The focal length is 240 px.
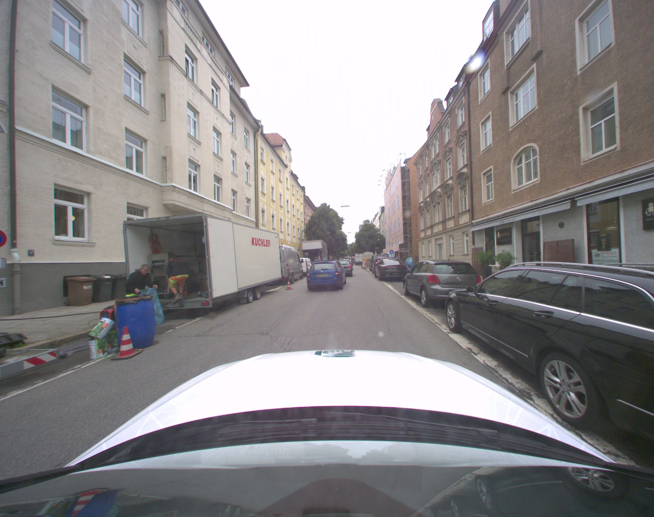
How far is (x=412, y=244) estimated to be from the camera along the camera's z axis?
118 ft

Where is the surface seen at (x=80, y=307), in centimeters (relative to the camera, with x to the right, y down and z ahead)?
(-924, 181, 901)

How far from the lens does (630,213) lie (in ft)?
25.4

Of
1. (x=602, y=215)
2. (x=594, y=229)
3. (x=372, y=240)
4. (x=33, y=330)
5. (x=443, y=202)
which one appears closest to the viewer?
(x=33, y=330)

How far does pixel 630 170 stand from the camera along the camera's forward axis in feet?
24.7

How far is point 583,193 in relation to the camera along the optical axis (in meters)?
9.22

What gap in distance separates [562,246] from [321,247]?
22046mm

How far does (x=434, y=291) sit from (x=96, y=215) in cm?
1356

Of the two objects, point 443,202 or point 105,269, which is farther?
point 443,202

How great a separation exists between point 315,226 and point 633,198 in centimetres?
4173

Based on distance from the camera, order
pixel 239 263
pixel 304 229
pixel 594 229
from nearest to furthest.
pixel 239 263 < pixel 594 229 < pixel 304 229

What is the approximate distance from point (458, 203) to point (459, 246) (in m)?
3.52

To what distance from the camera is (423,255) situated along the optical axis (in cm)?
3116

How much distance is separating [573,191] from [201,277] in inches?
580

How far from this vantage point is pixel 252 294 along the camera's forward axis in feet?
30.5

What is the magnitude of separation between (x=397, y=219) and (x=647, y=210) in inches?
1305

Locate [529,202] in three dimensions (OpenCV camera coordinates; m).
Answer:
(9.60, -2.60, 11.83)

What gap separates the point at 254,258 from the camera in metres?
9.60

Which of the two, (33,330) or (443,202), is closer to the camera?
(33,330)

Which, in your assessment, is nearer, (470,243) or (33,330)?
(33,330)

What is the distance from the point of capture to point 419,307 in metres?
7.41

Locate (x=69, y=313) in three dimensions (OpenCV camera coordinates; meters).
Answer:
(-8.61, 1.83, 8.04)

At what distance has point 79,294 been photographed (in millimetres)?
9009
